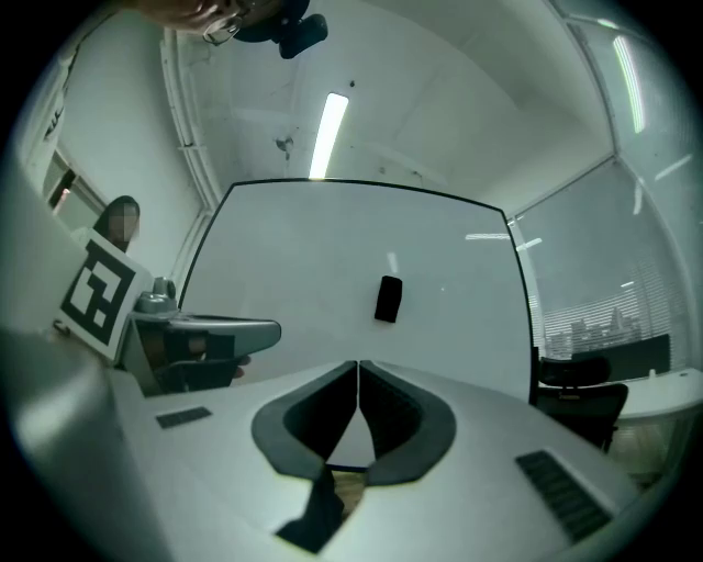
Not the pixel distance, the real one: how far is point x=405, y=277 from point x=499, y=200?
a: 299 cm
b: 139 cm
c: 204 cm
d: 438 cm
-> c
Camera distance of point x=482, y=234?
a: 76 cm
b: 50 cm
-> b
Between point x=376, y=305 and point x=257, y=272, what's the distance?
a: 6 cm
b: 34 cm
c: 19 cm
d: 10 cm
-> b
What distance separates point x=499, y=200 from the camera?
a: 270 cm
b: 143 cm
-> b
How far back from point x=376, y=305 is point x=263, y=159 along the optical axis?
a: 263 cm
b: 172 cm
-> b
